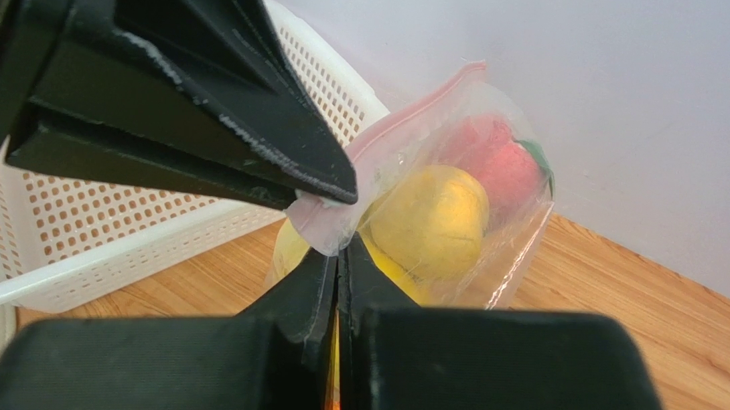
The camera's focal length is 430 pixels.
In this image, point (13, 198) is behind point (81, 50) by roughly 30 cm.
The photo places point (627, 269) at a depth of 46 cm.
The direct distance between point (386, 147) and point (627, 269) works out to 41 cm.
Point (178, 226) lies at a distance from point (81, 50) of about 23 cm.
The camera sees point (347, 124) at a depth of 42 cm.
